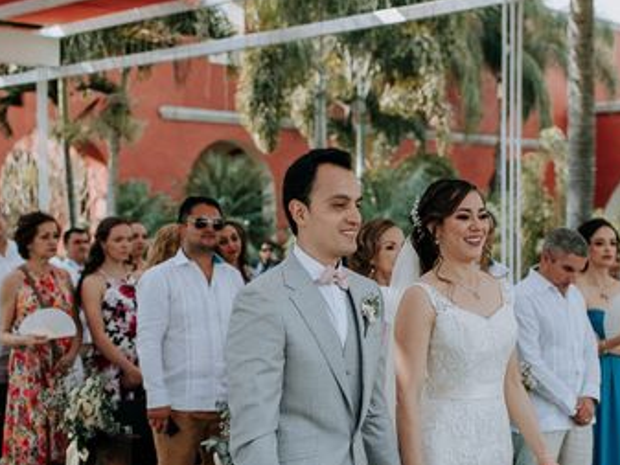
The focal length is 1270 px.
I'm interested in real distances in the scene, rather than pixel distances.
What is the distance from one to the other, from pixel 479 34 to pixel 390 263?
2339cm

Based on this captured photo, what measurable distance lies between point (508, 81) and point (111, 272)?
120 inches

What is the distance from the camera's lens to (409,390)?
14.8 feet

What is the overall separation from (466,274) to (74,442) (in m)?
3.15

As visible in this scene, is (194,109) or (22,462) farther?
(194,109)

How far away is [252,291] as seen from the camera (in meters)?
3.53

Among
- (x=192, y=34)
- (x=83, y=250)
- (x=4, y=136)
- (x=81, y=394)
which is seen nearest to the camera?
(x=81, y=394)

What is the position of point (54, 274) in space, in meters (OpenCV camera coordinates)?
(-1.51, 0.25, 7.54)

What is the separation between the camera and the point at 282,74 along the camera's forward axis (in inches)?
973

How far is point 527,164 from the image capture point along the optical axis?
1088 inches

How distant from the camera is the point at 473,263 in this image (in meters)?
4.84

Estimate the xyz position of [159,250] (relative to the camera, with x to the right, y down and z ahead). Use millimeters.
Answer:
(-872, 108, 7382)

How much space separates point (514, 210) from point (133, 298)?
9.06 ft

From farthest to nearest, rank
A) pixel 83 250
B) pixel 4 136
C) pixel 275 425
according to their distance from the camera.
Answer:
pixel 4 136
pixel 83 250
pixel 275 425

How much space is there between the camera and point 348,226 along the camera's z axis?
3636mm

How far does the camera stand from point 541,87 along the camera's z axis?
30.8 metres

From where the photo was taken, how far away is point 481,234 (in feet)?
15.1

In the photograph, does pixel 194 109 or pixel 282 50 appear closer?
pixel 282 50

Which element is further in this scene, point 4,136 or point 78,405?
point 4,136

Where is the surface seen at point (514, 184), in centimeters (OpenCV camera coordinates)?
(137, -32, 853)

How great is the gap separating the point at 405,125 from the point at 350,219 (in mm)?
25619

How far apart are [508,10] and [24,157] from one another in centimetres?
1887

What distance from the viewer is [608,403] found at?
23.1 feet
